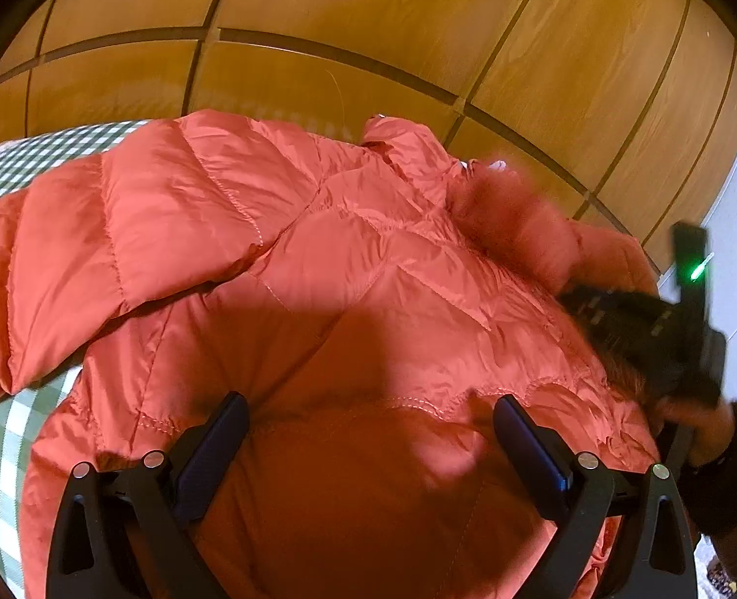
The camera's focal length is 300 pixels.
How much distance separates the camera from the point at (x=294, y=414)? Answer in centimeters.
10.0

The point at (x=410, y=145) farther than the orange-red quilted puffer jacket at (x=323, y=280) by? Answer in centimeters.
13.6

